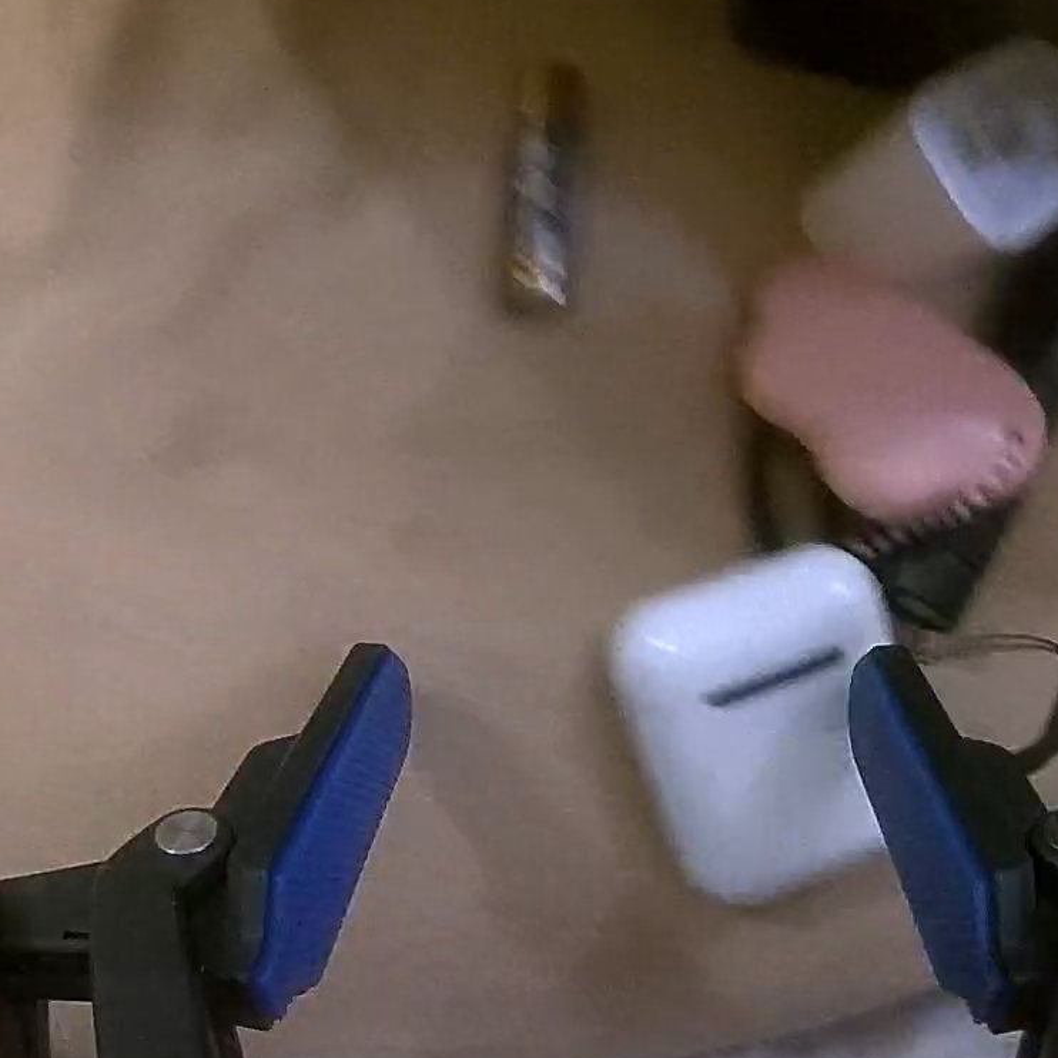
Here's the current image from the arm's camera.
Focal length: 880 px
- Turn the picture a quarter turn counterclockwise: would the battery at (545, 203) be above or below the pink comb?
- below
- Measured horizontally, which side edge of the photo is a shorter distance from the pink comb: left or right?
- right
